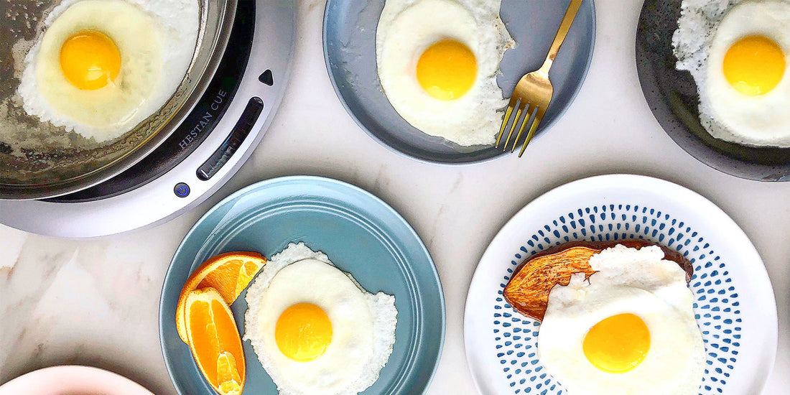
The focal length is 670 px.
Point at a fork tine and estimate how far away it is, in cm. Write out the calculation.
Pixel: (532, 129)
Opposite edges: (519, 157), (543, 108)
Span in the image = √((543 − 519)² + (157 − 108)²) = 55 px
Physical span ≈ 3.7 cm
Distance = focal length × physical span ÷ span in the image = 670 × 3.7 ÷ 55 = 45.1 cm
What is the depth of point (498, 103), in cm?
47.4
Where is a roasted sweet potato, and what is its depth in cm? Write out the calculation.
Pixel: (561, 271)
Opposite edges: (505, 290), (677, 252)
Span in the image = √((677 − 505)² + (290 − 252)²) = 176 px
Physical span ≈ 12.3 cm
Distance = focal length × physical span ÷ span in the image = 670 × 12.3 ÷ 176 = 46.8 cm
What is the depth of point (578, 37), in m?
0.465
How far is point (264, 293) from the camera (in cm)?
48.7
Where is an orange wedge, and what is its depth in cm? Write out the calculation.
Pixel: (220, 279)
Opposite edges: (175, 313), (257, 253)
Span in the image = √((257 − 175)² + (313 − 253)²) = 102 px
Physical span ≈ 7.2 cm
Distance = focal length × physical span ÷ span in the image = 670 × 7.2 ÷ 102 = 47.3 cm
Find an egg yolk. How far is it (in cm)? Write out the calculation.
Pixel: (617, 342)
Opposite edges: (586, 355), (648, 331)
Span in the image = √((648 − 586)² + (355 − 331)²) = 66 px
Physical span ≈ 4.6 cm
Distance = focal length × physical span ÷ span in the image = 670 × 4.6 ÷ 66 = 46.7 cm
